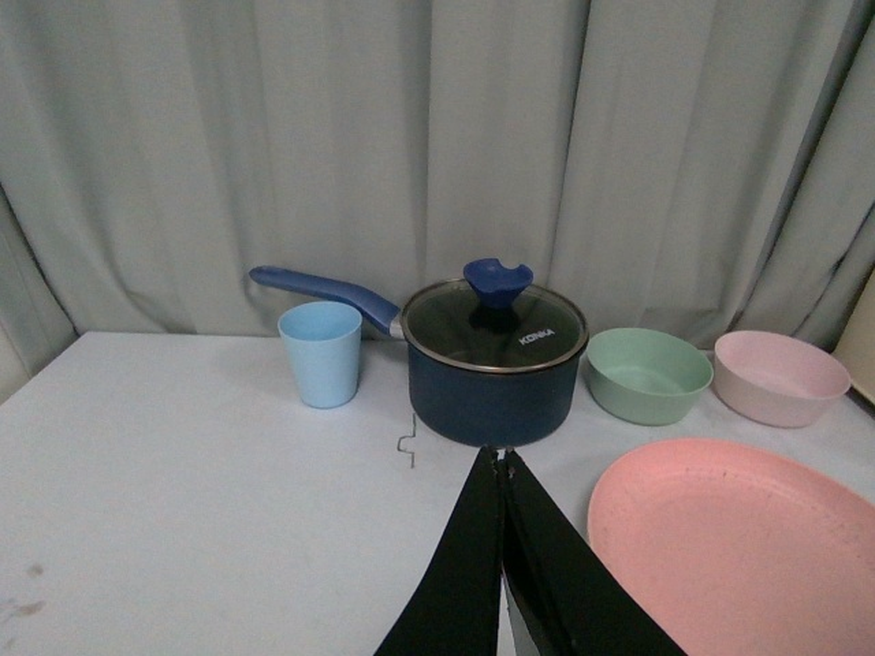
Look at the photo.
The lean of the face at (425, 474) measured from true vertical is 90 degrees.
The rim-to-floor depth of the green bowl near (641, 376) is 4.2 cm.
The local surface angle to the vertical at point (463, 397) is 4 degrees.
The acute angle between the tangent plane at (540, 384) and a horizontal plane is 85 degrees.
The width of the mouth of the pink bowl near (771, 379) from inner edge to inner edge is 11.8 cm.
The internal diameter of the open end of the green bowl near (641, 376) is 11.5 cm.
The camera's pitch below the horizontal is 30 degrees.
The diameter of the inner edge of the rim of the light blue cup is 7.1 cm.
